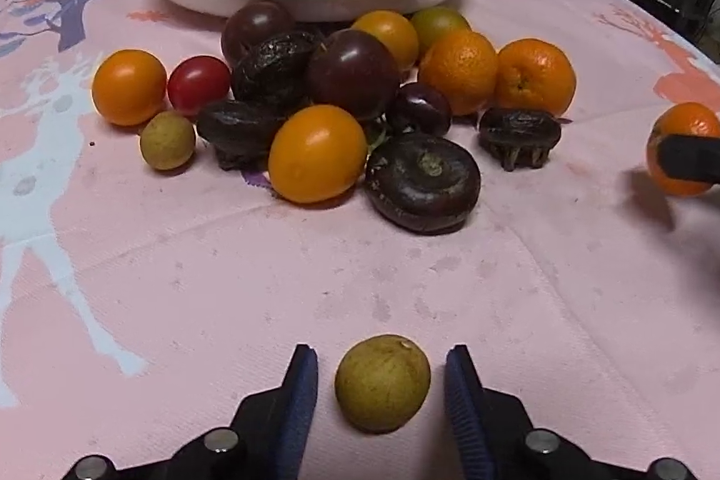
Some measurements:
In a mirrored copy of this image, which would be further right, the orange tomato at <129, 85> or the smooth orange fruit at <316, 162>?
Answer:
the orange tomato
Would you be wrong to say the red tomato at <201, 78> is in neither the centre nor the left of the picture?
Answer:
yes
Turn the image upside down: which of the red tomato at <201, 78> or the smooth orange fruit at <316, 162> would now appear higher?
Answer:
the smooth orange fruit
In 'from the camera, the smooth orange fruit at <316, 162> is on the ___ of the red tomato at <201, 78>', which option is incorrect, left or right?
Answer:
left
